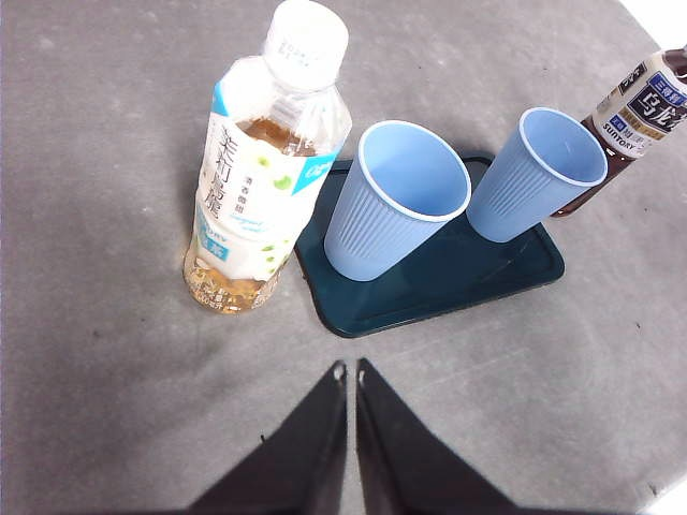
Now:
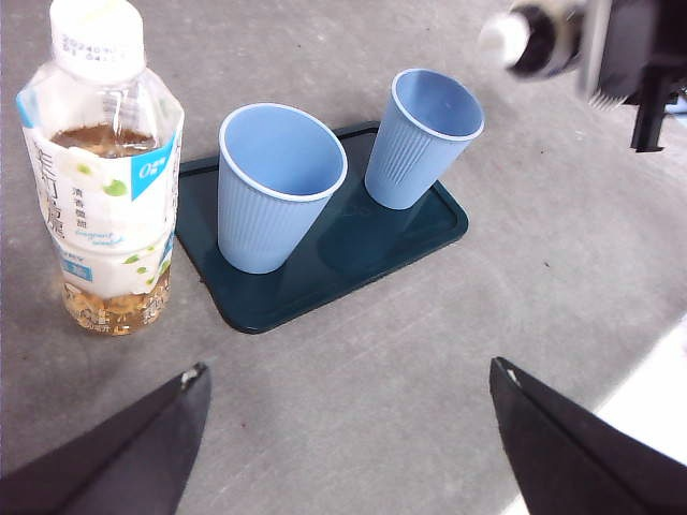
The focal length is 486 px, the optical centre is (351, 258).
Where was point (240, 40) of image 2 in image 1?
[367, 54]
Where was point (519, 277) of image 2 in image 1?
[608, 333]
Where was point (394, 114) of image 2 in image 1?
[517, 148]
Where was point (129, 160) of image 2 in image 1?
[303, 160]
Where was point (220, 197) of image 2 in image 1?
[342, 203]
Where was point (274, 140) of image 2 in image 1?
[400, 156]
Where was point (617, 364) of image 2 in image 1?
out of view
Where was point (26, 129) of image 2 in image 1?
[217, 115]
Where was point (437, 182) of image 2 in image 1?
[540, 223]
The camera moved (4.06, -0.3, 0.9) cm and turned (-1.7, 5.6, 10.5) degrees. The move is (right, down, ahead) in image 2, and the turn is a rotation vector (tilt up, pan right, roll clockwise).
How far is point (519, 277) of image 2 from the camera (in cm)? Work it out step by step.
Match in image 1: (608, 333)
Lens distortion: small
Corrected for the turn = (608, 333) rotated by (1.7, -5.6, -10.5) degrees = (557, 274)
Parallax in x = 557 - 519 = 38 px
Pixels from centre = 557 - 351 = 206 px
Depth = (focal length × move right - pixels from centre × move ahead) / parallax = (486 × 4.06 - 206 × 0.9) / 38 = (1973.16 - 185.4) / 38 = 1787.76 / 38 = 47.0 cm
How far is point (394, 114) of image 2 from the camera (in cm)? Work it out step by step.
Match in image 1: (517, 148)
Lens distortion: small
Corrected for the turn = (517, 148) rotated by (1.7, -5.6, -10.5) degrees = (443, 112)
Parallax in x = 443 - 394 = 49 px
Pixels from centre = 443 - 351 = 92 px
Depth = (focal length × move right - pixels from centre × move ahead) / parallax = (486 × 4.06 - 92 × 0.9) / 49 = (1973.16 - 82.8) / 49 = 1890.36 / 49 = 38.6 cm
